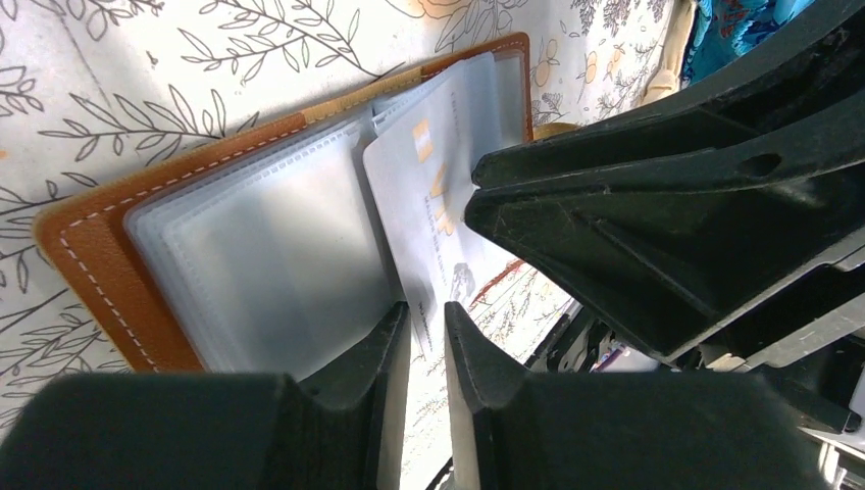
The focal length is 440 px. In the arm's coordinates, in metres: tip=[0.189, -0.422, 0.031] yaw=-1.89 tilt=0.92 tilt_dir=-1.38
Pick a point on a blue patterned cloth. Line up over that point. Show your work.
Blue patterned cloth: pixel (733, 22)
Spot straight below the gripper: (415, 298)
Offset right in the picture: about 0.284 m
Offset up in the picture: about 0.088 m
Picture right, in the arm's axes = (cos(yaw), sin(yaw)) = (cos(-1.89), sin(-1.89)) = (-0.314, -0.949)
Picture up, in the arm's axes = (-sin(yaw), cos(yaw)) = (0.949, -0.314)
Move = offset right * picture right + offset up * picture up = 0.284 * (-0.314, -0.949) + 0.088 * (0.949, -0.314) = (-0.006, -0.297) m
Target = tip + move = (0.189, -0.422) + (-0.006, -0.297) = (0.183, -0.719) m
Length of the move = sqrt((-0.006)^2 + (-0.297)^2) = 0.297 m
Lined up already (within 0.02 m)? 0.297 >= 0.02, so no
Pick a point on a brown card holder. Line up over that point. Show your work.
Brown card holder: pixel (80, 232)
Spot straight below the gripper: (415, 298)
Offset right in the picture: about -0.081 m
Offset up in the picture: about 0.051 m
Picture right, in the arm's axes = (cos(yaw), sin(yaw)) = (cos(-1.89), sin(-1.89)) = (-0.314, -0.949)
Picture up, in the arm's axes = (-sin(yaw), cos(yaw)) = (0.949, -0.314)
Move = offset right * picture right + offset up * picture up = -0.081 * (-0.314, -0.949) + 0.051 * (0.949, -0.314) = (0.074, 0.061) m
Target = tip + move = (0.189, -0.422) + (0.074, 0.061) = (0.263, -0.361) m
Length of the move = sqrt(0.074^2 + 0.061^2) = 0.096 m
Lined up already (within 0.02 m)? 0.096 >= 0.02, so no
